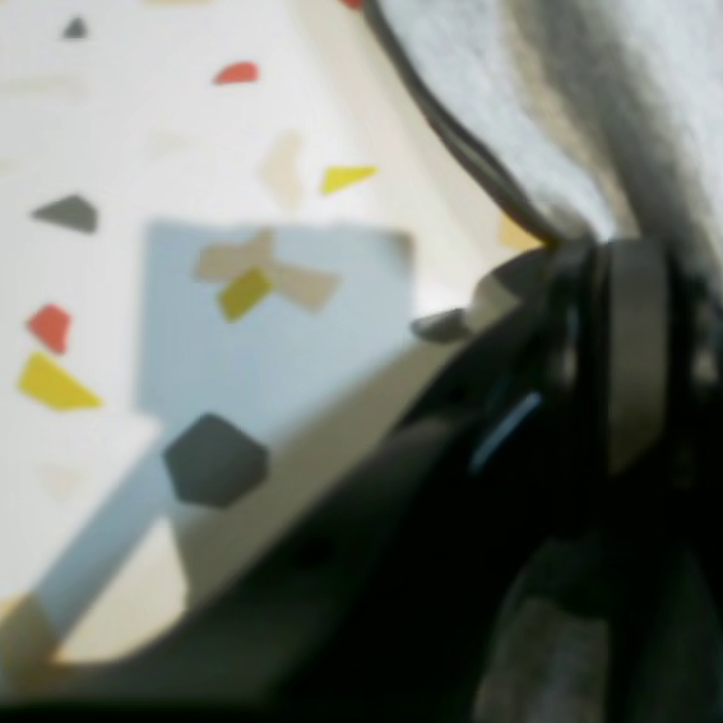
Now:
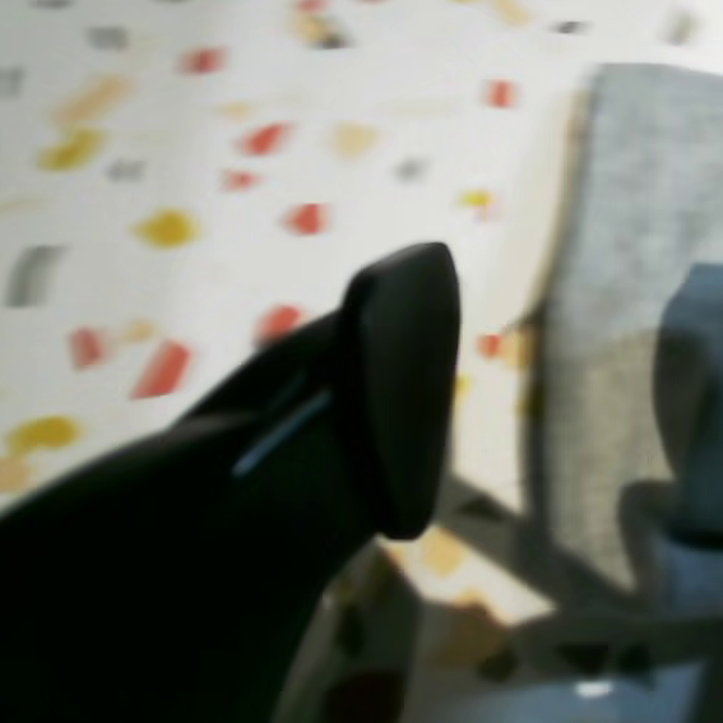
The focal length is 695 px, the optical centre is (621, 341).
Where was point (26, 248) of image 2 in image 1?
out of view
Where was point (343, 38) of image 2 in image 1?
out of view
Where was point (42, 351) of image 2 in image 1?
out of view
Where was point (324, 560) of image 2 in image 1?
on the gripper
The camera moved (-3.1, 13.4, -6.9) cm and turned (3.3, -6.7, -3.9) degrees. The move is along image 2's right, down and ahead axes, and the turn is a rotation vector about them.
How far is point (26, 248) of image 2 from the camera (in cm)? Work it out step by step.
In image 1: out of view, so can't triangulate
Depth by eye ≈ 14.3 cm
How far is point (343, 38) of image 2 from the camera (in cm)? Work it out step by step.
In image 1: out of view, so can't triangulate
Depth by eye ≈ 16.0 cm
